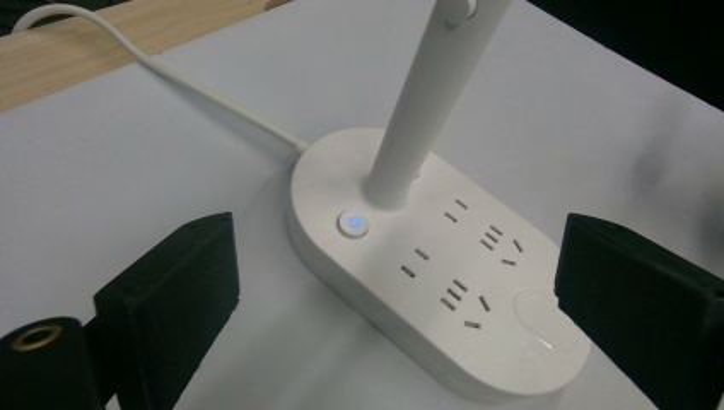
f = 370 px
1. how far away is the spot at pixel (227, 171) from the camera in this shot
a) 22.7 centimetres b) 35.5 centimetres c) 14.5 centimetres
a) 22.7 centimetres
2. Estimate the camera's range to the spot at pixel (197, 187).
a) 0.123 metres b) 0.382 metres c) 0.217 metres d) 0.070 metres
c) 0.217 metres
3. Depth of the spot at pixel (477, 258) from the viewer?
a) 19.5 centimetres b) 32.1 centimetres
a) 19.5 centimetres
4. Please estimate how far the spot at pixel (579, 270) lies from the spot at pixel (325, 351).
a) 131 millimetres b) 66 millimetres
a) 131 millimetres
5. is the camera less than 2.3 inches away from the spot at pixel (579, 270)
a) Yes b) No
b) No
